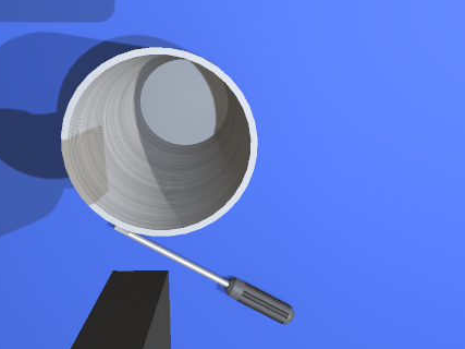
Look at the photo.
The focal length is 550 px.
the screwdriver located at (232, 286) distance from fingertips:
27.2 cm
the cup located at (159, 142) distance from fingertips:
24.2 cm
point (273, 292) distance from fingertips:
29.2 cm
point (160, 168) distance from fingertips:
21.1 cm
